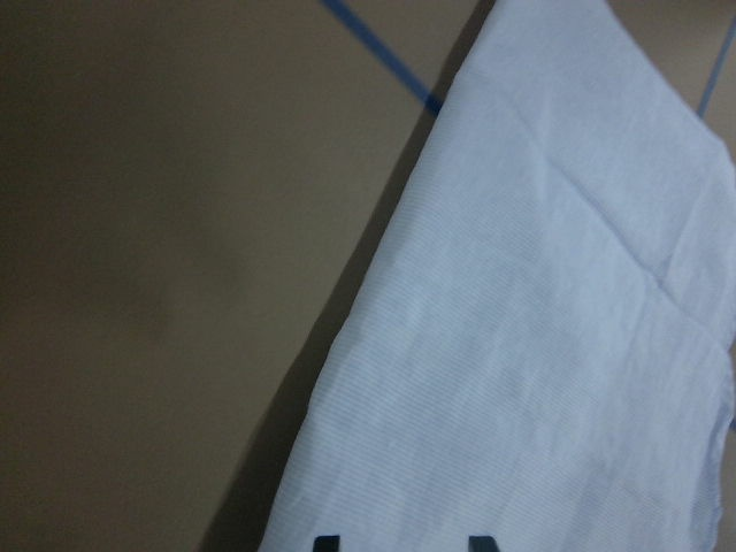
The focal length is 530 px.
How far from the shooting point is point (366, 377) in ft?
0.863

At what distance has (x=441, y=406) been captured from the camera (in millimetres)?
286

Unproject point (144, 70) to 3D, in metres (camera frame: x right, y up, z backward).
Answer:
(-0.091, 0.085, -0.217)

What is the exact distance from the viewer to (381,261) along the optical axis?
0.272 metres

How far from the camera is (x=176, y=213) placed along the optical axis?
223mm

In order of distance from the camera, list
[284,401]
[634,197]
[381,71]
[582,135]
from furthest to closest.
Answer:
[634,197] → [582,135] → [381,71] → [284,401]

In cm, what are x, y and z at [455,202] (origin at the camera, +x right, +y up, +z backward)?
(4.8, 4.2, -29.5)

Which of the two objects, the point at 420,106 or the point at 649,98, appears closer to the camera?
the point at 420,106

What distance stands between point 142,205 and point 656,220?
35.4 centimetres

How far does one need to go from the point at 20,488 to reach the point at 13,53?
15.9 centimetres

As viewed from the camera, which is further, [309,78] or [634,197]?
[634,197]

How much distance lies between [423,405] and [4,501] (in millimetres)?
184

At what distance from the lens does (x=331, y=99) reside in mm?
262

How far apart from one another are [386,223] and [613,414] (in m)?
0.220

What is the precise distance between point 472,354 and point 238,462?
137 mm

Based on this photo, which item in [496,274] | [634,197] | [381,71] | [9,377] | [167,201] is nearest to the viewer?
[9,377]

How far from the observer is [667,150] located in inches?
16.05

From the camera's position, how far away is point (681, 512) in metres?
0.416

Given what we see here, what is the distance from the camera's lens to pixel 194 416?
0.744 feet

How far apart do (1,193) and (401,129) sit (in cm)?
18.2

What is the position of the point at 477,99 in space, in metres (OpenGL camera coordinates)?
(0.062, 0.102, -0.304)

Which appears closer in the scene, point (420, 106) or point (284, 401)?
point (284, 401)

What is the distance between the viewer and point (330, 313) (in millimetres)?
260
